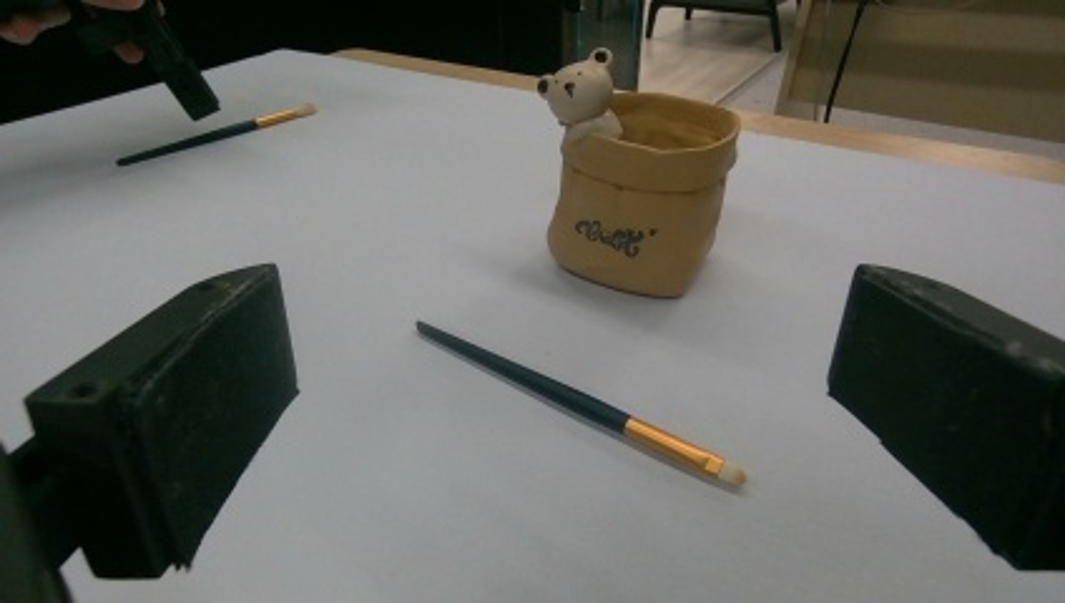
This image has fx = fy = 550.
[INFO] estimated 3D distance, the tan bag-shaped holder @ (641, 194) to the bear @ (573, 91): 5.1 cm
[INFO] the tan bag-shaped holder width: 7.3 cm
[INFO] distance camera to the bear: 22.3 cm
